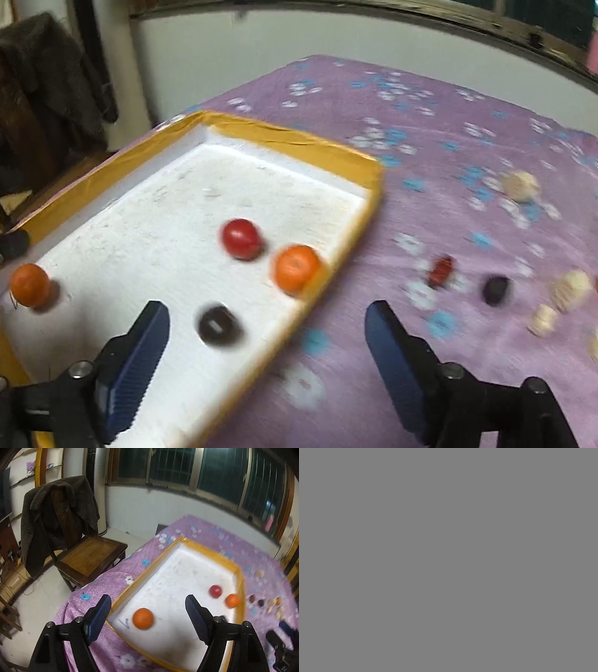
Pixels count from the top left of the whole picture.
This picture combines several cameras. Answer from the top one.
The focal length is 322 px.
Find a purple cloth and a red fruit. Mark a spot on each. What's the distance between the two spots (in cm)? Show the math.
Purple cloth: pixel (357, 419), depth ~ 14.7 cm
Red fruit: pixel (241, 238), depth ~ 22.2 cm
Gap across the image ~ 11.8 cm
Depth gap = 22.2 - 14.7 = 7.5 cm
Distance = sqrt(gap across the image**2 + depth gap**2) = sqrt(11.8**2 + 7.5**2) = 14.0 cm
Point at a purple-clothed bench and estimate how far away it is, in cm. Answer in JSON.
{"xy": [478, 171], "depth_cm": 31.2}
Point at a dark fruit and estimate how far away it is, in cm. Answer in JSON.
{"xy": [218, 324], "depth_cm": 17.6}
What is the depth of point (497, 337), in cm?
16.9
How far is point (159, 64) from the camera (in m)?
1.708
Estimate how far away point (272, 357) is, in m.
0.178
